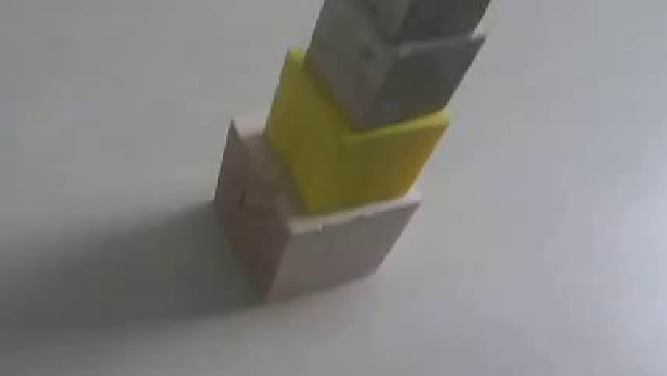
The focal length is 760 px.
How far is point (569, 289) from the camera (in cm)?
49.6
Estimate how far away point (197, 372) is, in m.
0.419
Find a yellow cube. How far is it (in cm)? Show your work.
Location: (342, 167)
Opposite edges: (269, 116), (415, 178)
Apparent size = sqrt((415 - 269)^2 + (178 - 116)^2) = 159 px
Physical size ≈ 8.2 cm
Distance from the camera = focal length * physical size / apparent size = 760 * 8.2 / 159 = 39.2 cm
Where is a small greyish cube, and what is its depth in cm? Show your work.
Location: (384, 83)
Opposite edges: (312, 37), (450, 94)
Apparent size = sqrt((450 - 312)^2 + (94 - 37)^2) = 149 px
Physical size ≈ 6.7 cm
Distance from the camera = focal length * physical size / apparent size = 760 * 6.7 / 149 = 34.2 cm
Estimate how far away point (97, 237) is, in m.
0.450
